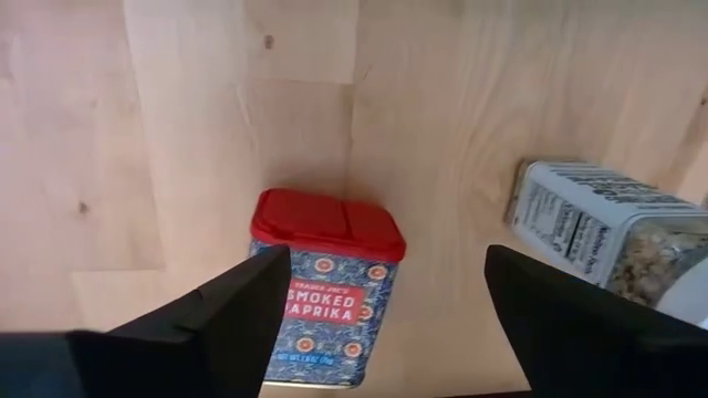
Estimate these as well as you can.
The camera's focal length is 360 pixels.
Measured sideways from the fingers, the position of the lid @ <315, 222> is 0.028m to the left.
To be in line with the red-lidded smoked paprika tin @ <340, 233>, the fingertips should slide 0.017m to the left.
Counting only the direction the gripper points, the red-lidded smoked paprika tin @ <340, 233> is ahead of the jaw tips by 0.037m.
